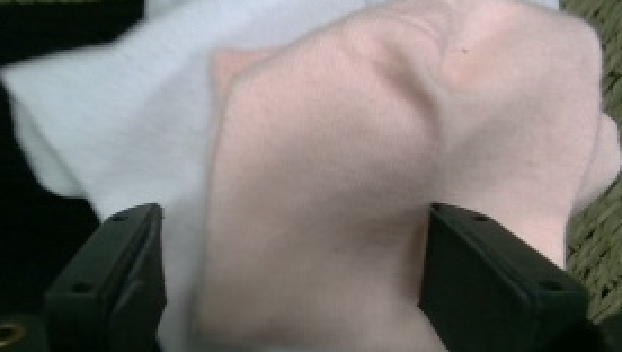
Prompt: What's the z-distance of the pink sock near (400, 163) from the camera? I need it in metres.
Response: Somewhere near 0.104 metres.

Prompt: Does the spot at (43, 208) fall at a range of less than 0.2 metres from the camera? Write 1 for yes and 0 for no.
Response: 1

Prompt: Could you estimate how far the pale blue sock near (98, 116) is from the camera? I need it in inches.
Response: 4.2 inches from the camera.

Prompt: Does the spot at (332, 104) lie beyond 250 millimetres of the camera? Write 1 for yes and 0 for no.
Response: 0

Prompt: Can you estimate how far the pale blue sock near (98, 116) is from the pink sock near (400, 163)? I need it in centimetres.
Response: Best guess: 6.8 centimetres.

